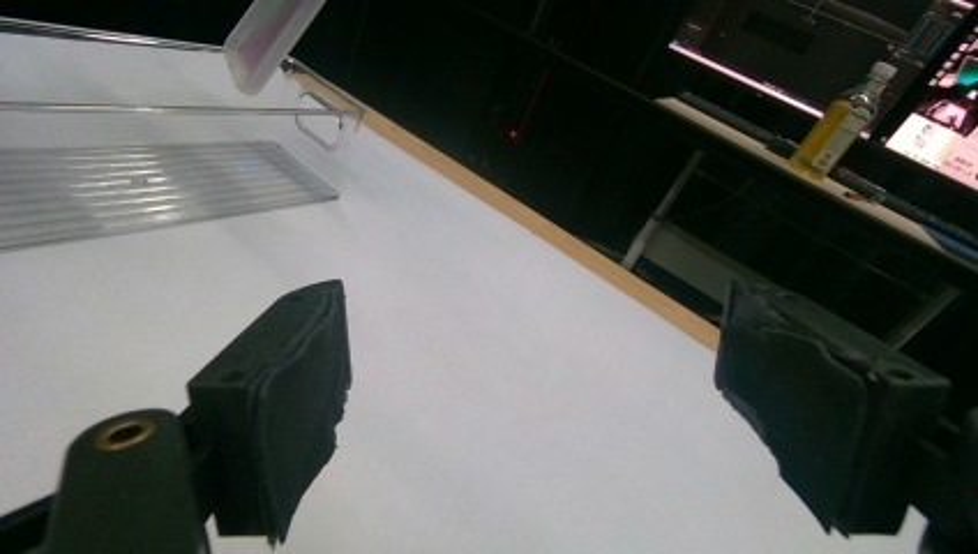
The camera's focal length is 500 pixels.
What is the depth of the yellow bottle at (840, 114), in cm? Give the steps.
Physical size ≈ 8.1 cm
Opposite edges: (829, 105), (859, 130)
Size in the image = √((859 − 829)² + (130 − 105)²) = 39 px
Depth = focal length × physical size / size in the image = 500 × 8.1 / 39 = 103.8 cm
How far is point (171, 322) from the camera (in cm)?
24.0
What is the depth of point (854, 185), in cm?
119.2
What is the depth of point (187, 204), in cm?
31.3
